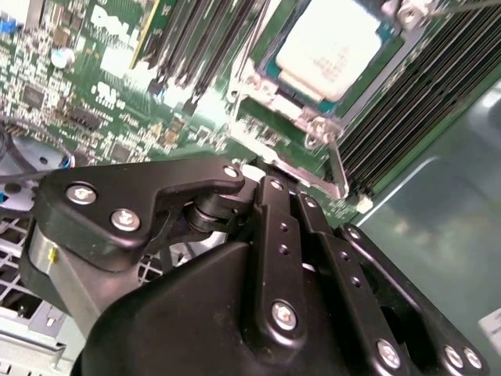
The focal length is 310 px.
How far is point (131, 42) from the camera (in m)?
0.168
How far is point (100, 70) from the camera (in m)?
0.177
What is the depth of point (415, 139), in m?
0.191
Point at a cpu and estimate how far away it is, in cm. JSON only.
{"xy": [329, 47], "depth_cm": 15.9}
